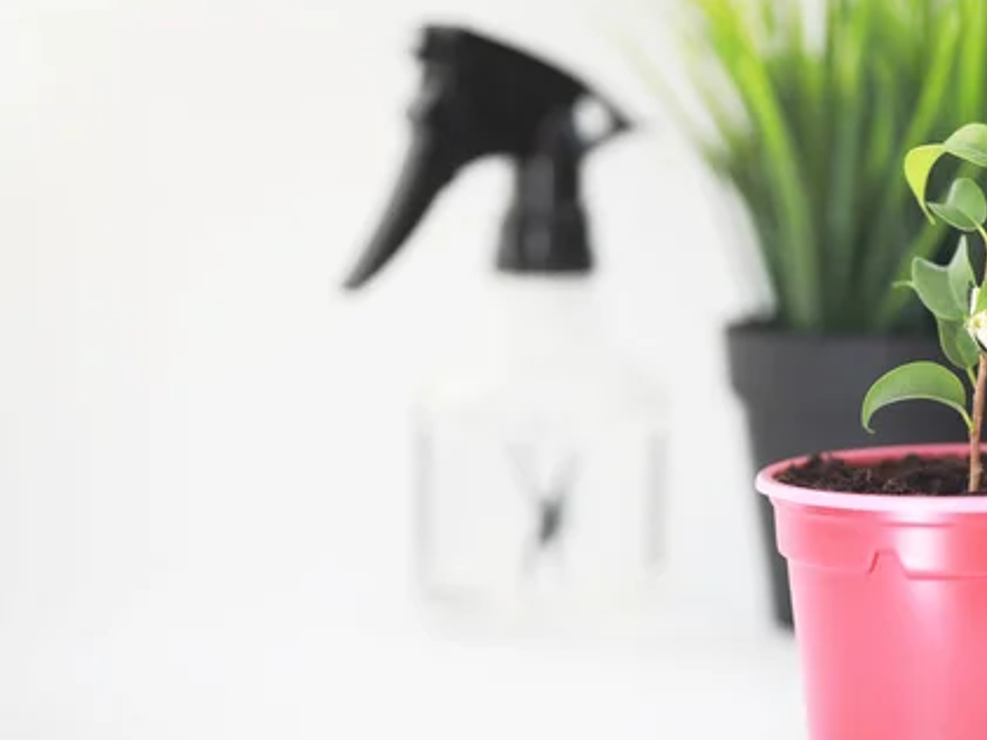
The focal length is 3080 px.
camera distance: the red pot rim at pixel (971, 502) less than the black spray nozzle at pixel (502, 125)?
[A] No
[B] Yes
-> [B] Yes
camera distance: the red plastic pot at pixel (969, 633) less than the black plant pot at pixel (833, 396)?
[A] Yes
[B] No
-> [A] Yes
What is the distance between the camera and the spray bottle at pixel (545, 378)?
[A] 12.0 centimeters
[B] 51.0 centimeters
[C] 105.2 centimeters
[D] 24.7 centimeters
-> [C] 105.2 centimeters
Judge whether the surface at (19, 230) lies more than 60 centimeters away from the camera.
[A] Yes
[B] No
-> [A] Yes
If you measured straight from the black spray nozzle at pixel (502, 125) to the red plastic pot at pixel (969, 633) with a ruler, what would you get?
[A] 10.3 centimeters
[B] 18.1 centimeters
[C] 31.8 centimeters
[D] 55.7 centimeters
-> [C] 31.8 centimeters
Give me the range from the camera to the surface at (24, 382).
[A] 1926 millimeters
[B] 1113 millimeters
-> [B] 1113 millimeters
